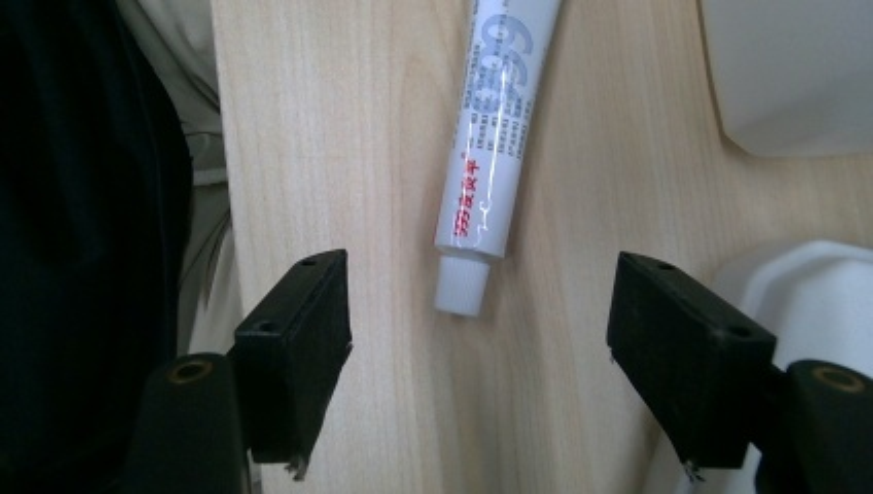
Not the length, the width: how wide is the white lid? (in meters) About 0.013 m.
